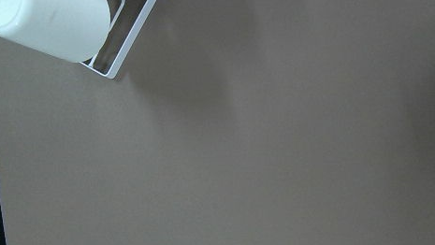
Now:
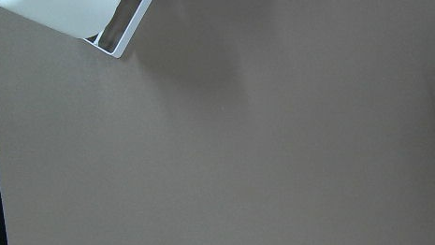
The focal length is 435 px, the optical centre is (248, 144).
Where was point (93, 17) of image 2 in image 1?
[86, 43]
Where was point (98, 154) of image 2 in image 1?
[94, 171]
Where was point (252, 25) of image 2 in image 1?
[238, 46]
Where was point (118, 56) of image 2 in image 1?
[112, 77]
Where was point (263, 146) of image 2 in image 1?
[250, 160]
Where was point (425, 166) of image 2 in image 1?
[404, 177]
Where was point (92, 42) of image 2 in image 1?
[87, 65]
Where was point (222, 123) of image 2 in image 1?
[211, 139]
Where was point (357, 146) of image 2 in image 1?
[340, 158]
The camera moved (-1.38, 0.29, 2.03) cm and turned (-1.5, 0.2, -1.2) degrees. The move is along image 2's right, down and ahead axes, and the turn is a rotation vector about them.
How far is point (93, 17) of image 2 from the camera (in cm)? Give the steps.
In image 1: (86, 43)
Lens distortion: small
Without the rotation = (86, 43) rotated by (1.5, -0.2, 1.2) degrees = (85, 27)
Shift in y = 27 - 17 = 10 px
Pixels from centre = 27 - 144 = -117 px
Depth = (focal length * move down - pixels from centre * move ahead) / shift = (435 * 0.29 - (-117) * 2.03) / 10 = (126.15 - (-237.51)) / 10 = 363.66 / 10 = 36.4 cm
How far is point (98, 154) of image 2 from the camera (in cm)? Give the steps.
In image 1: (94, 171)
Lens distortion: small
Without the rotation = (94, 171) rotated by (1.5, -0.2, 1.2) degrees = (92, 156)
Shift in x = 92 - 98 = -6 px, too small to triangulate
Estimated depth ~ 46.3 cm
